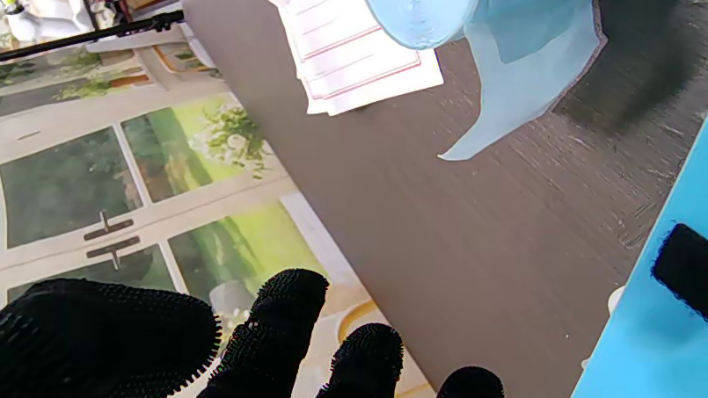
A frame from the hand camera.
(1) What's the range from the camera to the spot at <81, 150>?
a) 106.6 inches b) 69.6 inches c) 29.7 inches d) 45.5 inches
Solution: c)
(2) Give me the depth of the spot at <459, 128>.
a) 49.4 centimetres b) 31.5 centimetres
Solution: b)
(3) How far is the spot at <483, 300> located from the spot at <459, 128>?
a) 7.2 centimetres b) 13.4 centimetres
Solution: b)
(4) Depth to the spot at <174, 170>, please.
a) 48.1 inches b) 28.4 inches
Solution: b)
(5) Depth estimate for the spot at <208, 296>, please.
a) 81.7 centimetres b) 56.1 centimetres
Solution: b)
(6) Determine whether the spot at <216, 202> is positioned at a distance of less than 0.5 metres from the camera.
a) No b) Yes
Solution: a)
